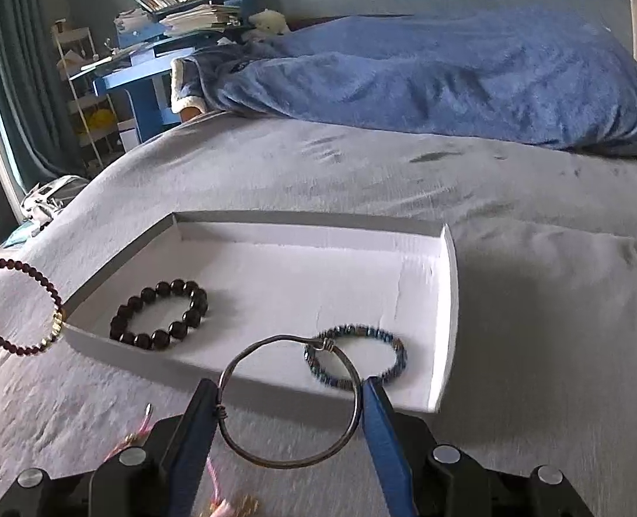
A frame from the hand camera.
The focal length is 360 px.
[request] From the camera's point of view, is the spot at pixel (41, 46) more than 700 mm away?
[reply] yes
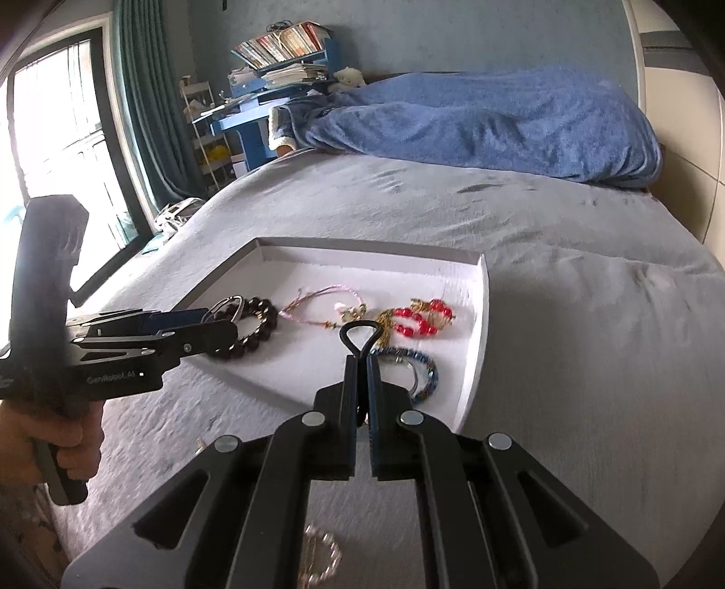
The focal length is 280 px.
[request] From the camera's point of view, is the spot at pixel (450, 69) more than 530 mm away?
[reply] yes
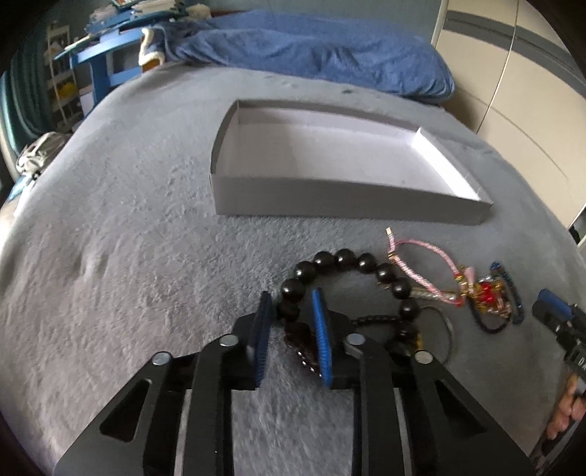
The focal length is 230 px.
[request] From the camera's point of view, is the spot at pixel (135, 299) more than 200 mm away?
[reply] no
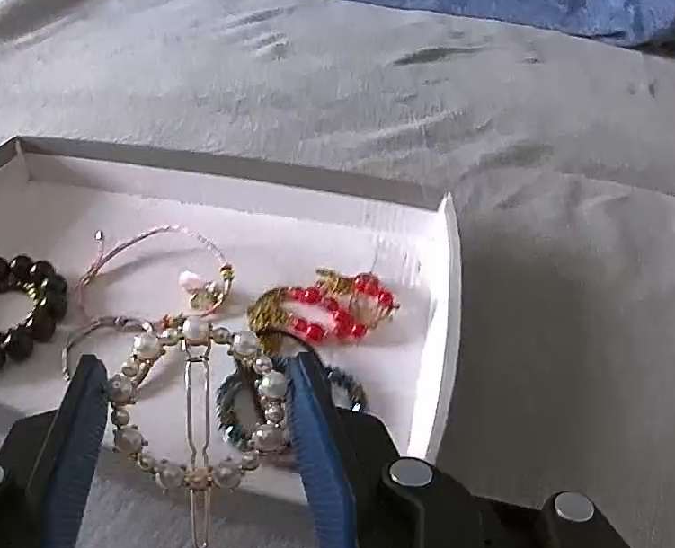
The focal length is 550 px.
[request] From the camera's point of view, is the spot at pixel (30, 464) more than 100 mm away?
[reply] no
